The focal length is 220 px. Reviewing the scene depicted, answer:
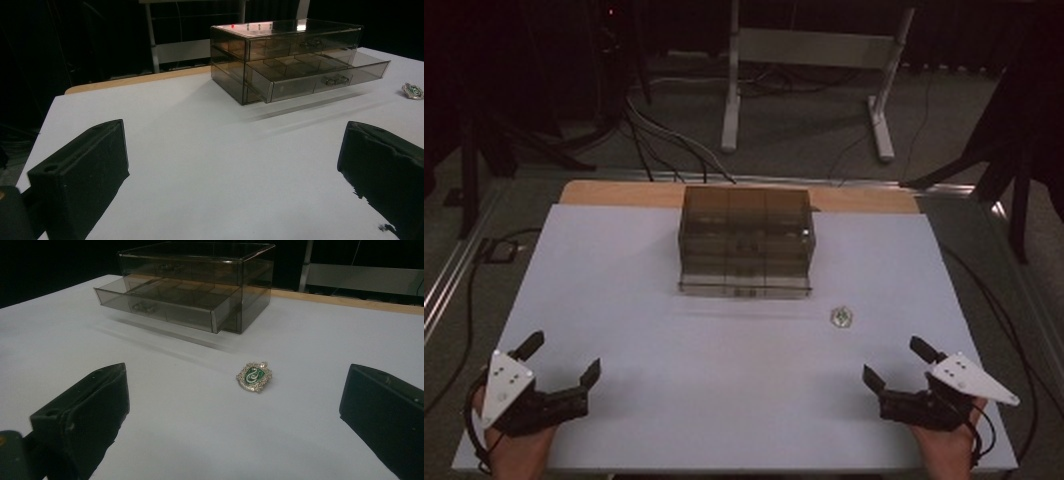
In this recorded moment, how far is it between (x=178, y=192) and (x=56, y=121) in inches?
9.87

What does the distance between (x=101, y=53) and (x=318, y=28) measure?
1.55m

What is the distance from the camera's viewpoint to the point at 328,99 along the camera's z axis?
0.37 metres

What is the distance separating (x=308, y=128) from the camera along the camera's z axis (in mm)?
302

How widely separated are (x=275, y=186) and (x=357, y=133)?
15.3cm

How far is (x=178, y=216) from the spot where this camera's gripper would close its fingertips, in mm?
117

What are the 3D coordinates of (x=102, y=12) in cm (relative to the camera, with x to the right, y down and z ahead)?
(-74.6, -73.4, 146.6)

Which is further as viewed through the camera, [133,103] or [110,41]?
[110,41]

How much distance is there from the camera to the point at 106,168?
2.84 inches

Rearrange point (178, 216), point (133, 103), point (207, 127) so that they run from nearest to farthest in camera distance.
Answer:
point (178, 216)
point (207, 127)
point (133, 103)

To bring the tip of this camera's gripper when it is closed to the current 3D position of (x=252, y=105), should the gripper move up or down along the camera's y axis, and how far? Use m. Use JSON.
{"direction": "up", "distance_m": 0.032}

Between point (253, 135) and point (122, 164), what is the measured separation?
22.6 cm

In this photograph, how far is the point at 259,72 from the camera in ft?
1.02

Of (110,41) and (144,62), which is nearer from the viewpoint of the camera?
(110,41)

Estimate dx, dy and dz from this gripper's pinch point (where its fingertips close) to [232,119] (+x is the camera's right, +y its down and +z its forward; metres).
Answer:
(0.021, -0.009, 0.211)

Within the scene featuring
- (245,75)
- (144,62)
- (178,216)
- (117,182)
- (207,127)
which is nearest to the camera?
(117,182)

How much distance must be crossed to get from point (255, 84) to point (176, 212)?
212 mm

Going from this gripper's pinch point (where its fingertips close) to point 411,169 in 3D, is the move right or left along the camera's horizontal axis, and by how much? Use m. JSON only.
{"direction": "right", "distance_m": 0.045}

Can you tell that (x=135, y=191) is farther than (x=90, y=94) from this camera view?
No

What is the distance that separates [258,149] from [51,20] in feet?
4.42

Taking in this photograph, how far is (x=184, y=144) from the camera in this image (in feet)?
0.91

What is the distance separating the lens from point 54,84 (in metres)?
1.25

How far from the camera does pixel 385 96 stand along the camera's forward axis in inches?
14.93

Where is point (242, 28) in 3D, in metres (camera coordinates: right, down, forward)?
(0.059, -0.179, 0.423)

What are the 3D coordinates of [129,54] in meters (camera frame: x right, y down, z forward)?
(-0.638, -0.508, 1.671)

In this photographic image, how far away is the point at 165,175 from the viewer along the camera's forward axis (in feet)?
0.77

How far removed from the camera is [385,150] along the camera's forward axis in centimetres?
6.7
